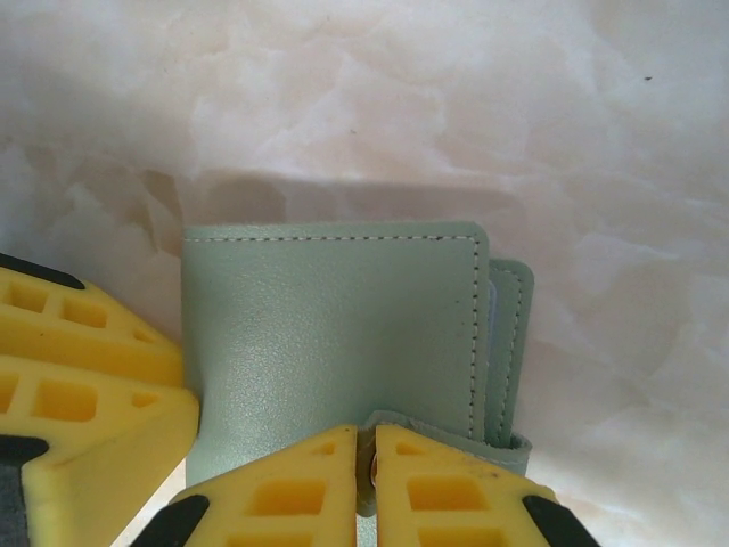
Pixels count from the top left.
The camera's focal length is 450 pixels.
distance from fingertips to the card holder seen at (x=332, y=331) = 2.5 centimeters.
